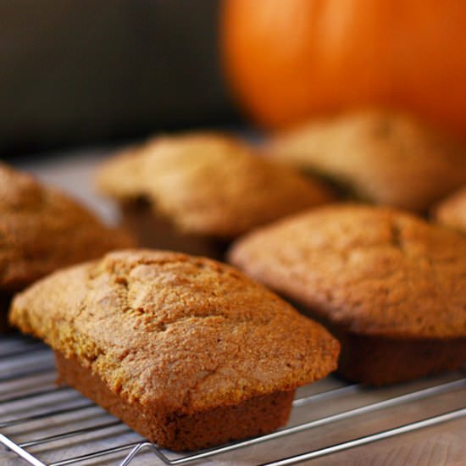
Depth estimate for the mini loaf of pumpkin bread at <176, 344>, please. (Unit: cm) The camera is 37.1 centimetres from the mini loaf of pumpkin bread at <176, 344>.
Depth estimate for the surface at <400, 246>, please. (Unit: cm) The camera is 44.4 centimetres from the surface at <400, 246>.
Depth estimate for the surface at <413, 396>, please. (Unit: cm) The camera is 41.6 centimetres from the surface at <413, 396>.
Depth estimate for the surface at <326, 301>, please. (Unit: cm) The camera is 42.0 centimetres from the surface at <326, 301>.
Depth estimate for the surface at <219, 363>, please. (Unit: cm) The camera is 36.9 centimetres from the surface at <219, 363>.
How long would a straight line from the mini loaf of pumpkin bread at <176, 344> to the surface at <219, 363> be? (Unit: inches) I get 0.6 inches.
